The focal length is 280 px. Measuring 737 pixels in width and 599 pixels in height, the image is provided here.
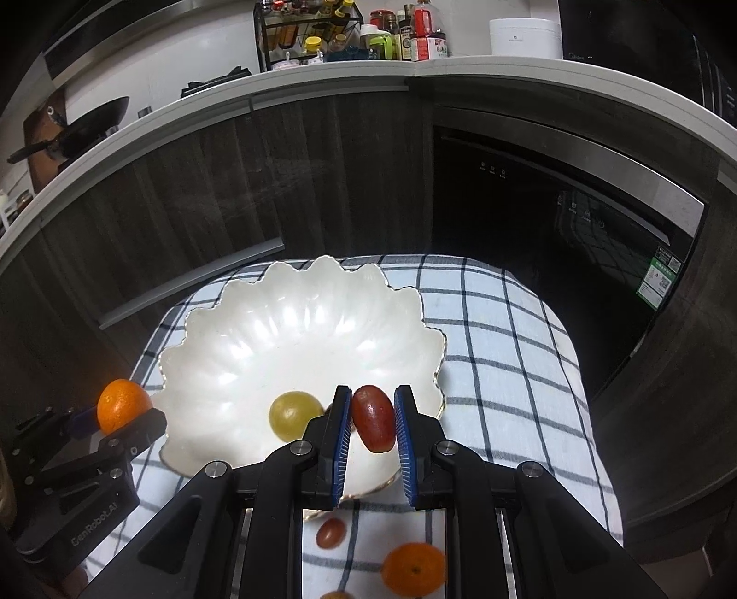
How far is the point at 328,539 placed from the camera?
6.55 inches

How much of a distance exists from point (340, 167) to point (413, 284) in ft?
1.23

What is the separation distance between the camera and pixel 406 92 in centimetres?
50.4

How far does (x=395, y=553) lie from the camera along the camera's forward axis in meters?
0.15

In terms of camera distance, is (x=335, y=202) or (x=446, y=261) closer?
(x=446, y=261)

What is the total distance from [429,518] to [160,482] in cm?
27.0

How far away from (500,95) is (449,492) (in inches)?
22.04

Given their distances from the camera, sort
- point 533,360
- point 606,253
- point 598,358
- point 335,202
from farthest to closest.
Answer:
1. point 335,202
2. point 598,358
3. point 606,253
4. point 533,360

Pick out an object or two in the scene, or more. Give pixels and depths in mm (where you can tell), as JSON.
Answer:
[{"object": "checked cloth", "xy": [498, 369], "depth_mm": 276}, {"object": "white scalloped bowl", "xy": [295, 332], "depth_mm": 330}, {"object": "red grape", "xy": [374, 418], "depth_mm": 108}, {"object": "green grape", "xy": [295, 414], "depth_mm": 211}, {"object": "mandarin", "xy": [123, 406]}, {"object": "dishwasher", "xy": [553, 221], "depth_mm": 387}]

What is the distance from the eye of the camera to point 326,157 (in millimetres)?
550

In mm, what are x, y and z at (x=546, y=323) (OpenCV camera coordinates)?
(222, 8, 313)

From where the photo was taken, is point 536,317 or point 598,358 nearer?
point 536,317

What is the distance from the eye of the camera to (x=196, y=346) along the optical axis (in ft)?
0.91

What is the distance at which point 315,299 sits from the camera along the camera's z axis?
334 mm

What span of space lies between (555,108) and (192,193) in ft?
2.24

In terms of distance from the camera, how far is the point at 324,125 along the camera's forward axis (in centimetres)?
49.7

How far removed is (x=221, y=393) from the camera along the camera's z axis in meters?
0.27

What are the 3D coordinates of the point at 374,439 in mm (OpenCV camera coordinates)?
(1, 49, 106)
